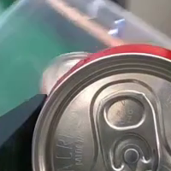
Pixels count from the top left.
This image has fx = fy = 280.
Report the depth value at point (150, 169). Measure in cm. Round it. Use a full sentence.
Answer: Point (150, 169) has a depth from the camera of 8 cm.
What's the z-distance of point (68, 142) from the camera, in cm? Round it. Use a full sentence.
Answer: The distance from the camera to point (68, 142) is 8 cm.
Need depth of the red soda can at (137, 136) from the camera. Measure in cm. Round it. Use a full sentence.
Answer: The camera is separated from the red soda can at (137, 136) by 8 cm.
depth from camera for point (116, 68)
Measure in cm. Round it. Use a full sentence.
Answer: Point (116, 68) appears at a camera distance of 8 cm.
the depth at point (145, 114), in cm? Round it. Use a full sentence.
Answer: Seen from the camera, point (145, 114) lies at a depth of 8 cm.
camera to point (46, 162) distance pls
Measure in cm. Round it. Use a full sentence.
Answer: The camera's distance to point (46, 162) comes out to 8 cm.
